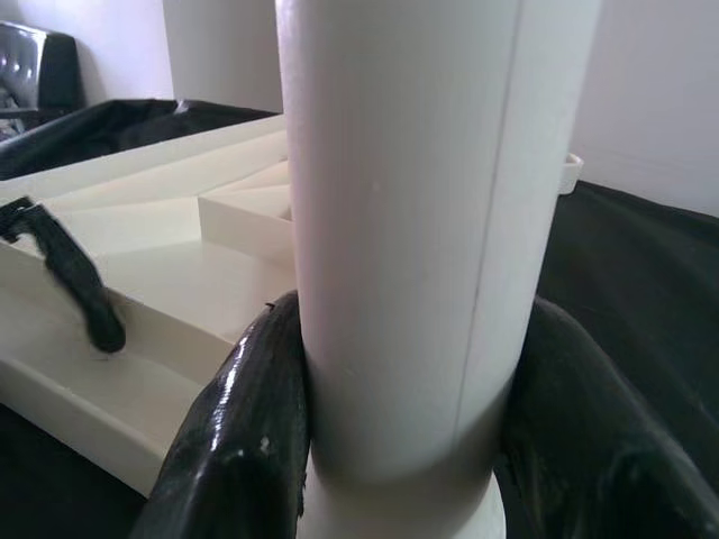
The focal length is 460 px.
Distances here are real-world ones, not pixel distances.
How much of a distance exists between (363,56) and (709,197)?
606 mm

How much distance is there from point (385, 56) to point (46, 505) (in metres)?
0.18

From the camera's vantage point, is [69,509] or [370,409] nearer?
[370,409]

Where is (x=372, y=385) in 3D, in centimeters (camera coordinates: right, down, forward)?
(0.2, 1.7, 6.3)

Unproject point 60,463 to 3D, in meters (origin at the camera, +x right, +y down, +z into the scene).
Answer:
(-0.113, 0.075, 0.170)

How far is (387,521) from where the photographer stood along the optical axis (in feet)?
0.24

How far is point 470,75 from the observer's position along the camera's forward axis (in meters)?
0.05

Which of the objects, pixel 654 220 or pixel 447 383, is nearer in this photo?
pixel 447 383

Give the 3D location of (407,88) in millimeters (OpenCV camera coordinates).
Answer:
(5, -20, 51)

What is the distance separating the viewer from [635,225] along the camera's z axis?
0.50 m

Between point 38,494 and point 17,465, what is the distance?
0.68 inches

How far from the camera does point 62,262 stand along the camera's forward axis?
19.5 cm

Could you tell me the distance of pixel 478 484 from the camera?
0.244 feet

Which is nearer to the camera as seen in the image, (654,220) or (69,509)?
(69,509)

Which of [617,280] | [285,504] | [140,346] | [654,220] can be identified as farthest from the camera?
[654,220]

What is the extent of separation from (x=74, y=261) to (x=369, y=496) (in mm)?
183

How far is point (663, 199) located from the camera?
53.9 centimetres

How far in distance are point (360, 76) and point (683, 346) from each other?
0.33 meters

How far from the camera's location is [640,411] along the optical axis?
0.06 meters

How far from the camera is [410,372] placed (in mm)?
61

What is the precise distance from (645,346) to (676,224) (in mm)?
302

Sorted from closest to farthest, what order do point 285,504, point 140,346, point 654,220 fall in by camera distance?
point 285,504
point 140,346
point 654,220

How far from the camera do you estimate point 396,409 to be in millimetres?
64
